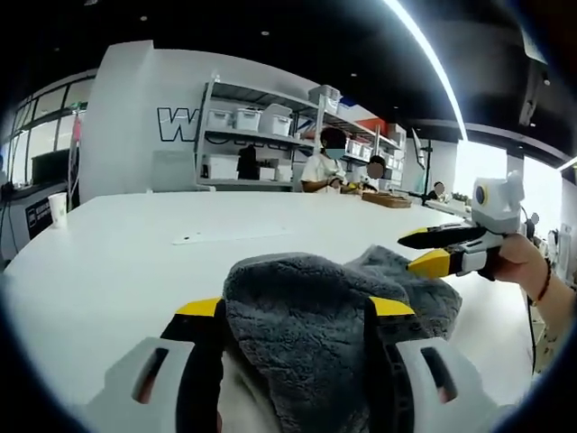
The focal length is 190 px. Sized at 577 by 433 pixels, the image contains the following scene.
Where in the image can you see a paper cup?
(58, 210)

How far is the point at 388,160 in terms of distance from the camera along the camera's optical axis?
368.9cm

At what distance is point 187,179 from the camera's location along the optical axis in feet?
5.25

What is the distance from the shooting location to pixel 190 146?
6.956 feet

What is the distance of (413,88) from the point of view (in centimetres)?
244.6

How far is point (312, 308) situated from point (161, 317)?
0.492 ft

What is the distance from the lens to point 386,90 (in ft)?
9.19

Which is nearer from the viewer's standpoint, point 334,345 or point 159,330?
point 334,345

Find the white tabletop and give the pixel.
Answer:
[116,261]

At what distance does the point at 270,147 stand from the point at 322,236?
2626 millimetres

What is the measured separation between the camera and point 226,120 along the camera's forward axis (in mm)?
1892

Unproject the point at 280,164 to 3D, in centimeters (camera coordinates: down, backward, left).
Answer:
(-72.1, -259.5, 15.4)

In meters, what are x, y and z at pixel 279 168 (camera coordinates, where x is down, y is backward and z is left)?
(-0.663, -2.570, 0.177)

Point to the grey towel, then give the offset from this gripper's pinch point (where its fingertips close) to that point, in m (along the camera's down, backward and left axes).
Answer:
(338, 320), offset (0.025, 0.003, -0.037)

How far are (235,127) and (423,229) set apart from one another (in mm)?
2099

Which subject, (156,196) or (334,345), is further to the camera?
(156,196)

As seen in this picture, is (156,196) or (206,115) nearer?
(156,196)

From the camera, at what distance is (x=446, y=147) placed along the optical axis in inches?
150.34

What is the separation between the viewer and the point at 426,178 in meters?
1.67

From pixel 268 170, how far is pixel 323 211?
1954 mm
